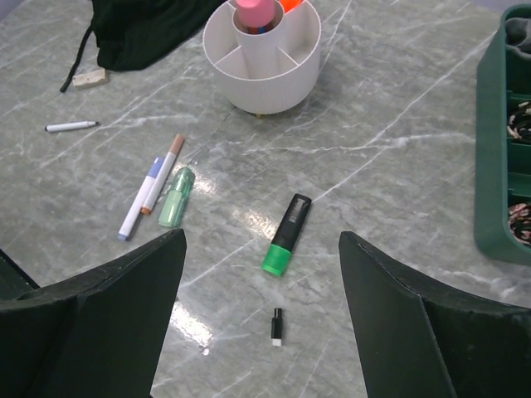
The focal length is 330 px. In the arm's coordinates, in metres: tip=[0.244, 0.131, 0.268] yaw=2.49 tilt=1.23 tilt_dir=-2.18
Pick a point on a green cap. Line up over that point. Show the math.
Green cap: at (277, 257)
Going straight down, the gripper lands at: (296, 287)
Offset right in the image ≈ -0.022 m
Offset up in the image ≈ 0.034 m
Image right, in the arm's axes = (cos(yaw), sin(yaw)) = (cos(2.49), sin(2.49)) = (-0.795, 0.606)
Image up, in the arm's axes = (-sin(yaw), cos(yaw)) = (-0.606, -0.795)
Move = offset right × image right + offset up × image up = -0.022 × (-0.795, 0.606) + 0.034 × (-0.606, -0.795) = (-0.003, -0.040) m
Target = tip + move = (0.244, 0.131) + (-0.003, -0.040) = (0.241, 0.091) m
Length of the move = √((-0.003)² + (-0.040)²) = 0.040 m
Lined up before the move (within 0.02 m)? 0.040 ≥ 0.02, so no
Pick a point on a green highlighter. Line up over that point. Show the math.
Green highlighter: at (181, 186)
Going straight down, the gripper lands at: (296, 287)
Offset right in the image ≈ -0.151 m
Offset up in the image ≈ 0.132 m
Image right, in the arm's axes = (cos(yaw), sin(yaw)) = (cos(2.49), sin(2.49)) = (-0.795, 0.606)
Image up, in the arm's axes = (-sin(yaw), cos(yaw)) = (-0.606, -0.795)
Move = offset right × image right + offset up × image up = -0.151 × (-0.795, 0.606) + 0.132 × (-0.606, -0.795) = (0.040, -0.196) m
Target = tip + move = (0.244, 0.131) + (0.040, -0.196) = (0.284, -0.065) m
Length of the move = √(0.040² + (-0.196)²) = 0.200 m
Lined up before the move (within 0.02 m)? 0.200 ≥ 0.02, so no
